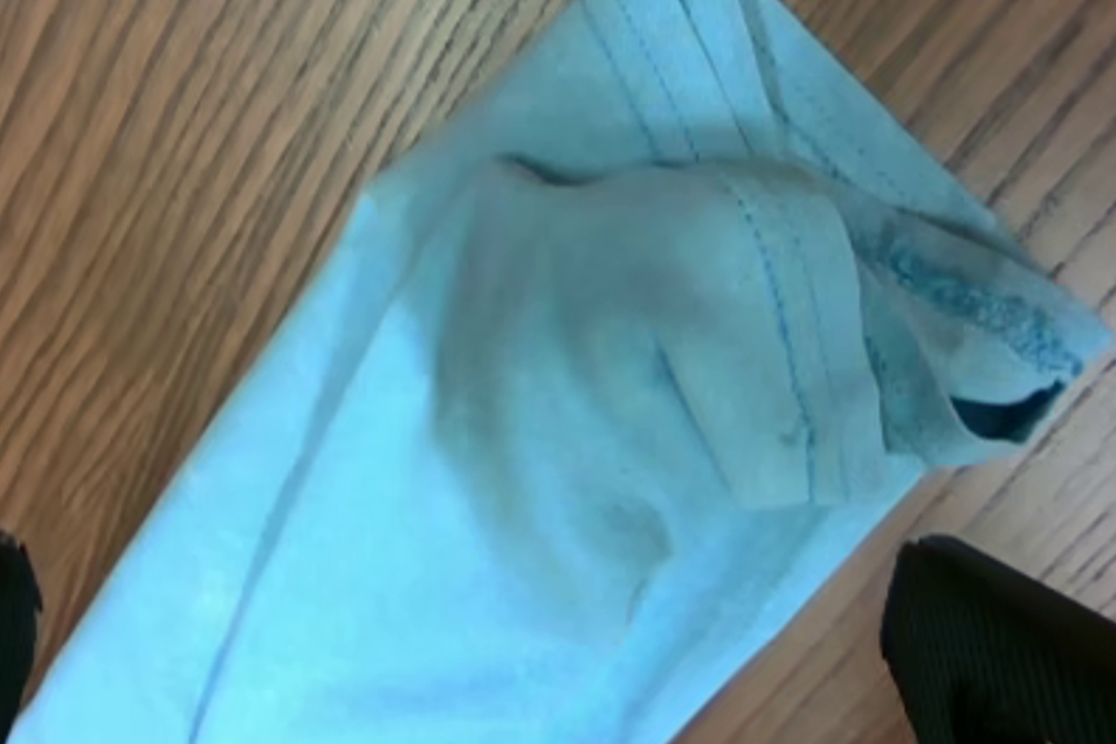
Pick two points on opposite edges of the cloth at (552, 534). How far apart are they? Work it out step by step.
Real size ≈ 14.0 cm
Endpoints: (317, 276), (704, 702)
Size in the image = √((704 - 317)² + (702 - 276)²) = 576 px
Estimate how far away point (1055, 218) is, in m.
0.184
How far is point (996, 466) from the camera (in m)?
0.200
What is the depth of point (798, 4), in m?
0.183
